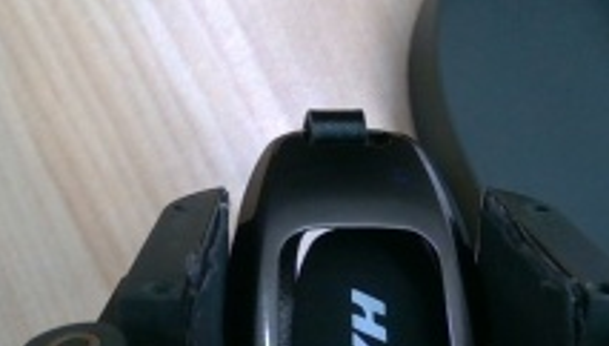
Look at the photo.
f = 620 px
which nearer the spot at (x=118, y=164) or the spot at (x=127, y=324): spot at (x=127, y=324)
the glossy black car key fob at (x=355, y=333) camera distance (centimetres): 8.1
the spot at (x=401, y=147) z-depth (centimetres): 9.6
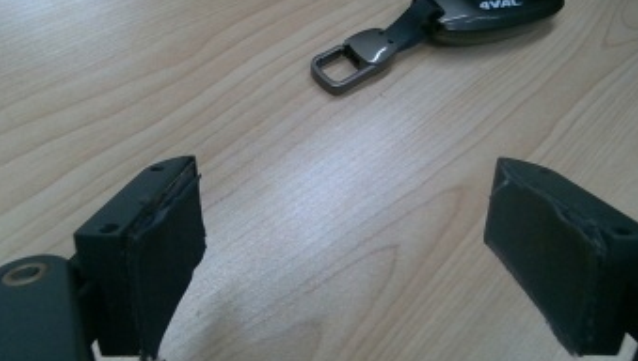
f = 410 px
which nearer the key fob at (x=486, y=0) or the spot at (x=516, y=173): spot at (x=516, y=173)
the spot at (x=224, y=314) camera distance (centimetres): 12.9
the spot at (x=606, y=258) z-depth (centimetres): 6.8
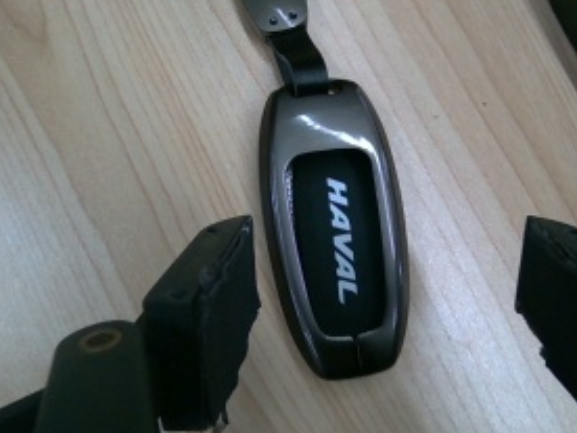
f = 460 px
the car key at (x=337, y=245) camera distance (centimetres): 13.3
the spot at (x=195, y=176) z-depth (centimetres): 15.1
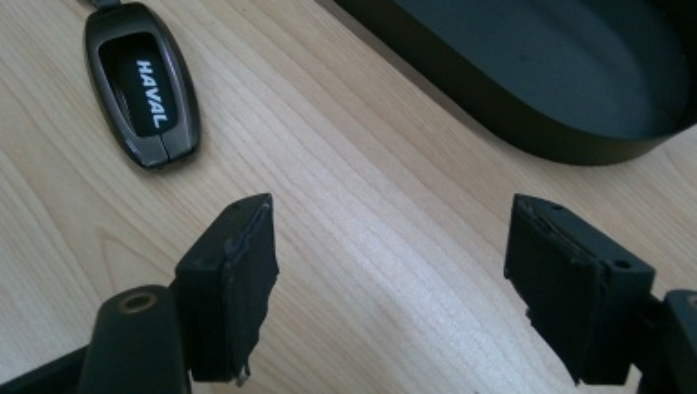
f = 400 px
the fob at (x=143, y=93) camera distance (centimetres): 18.0
the spot at (x=488, y=296) z-depth (centimetres): 17.4
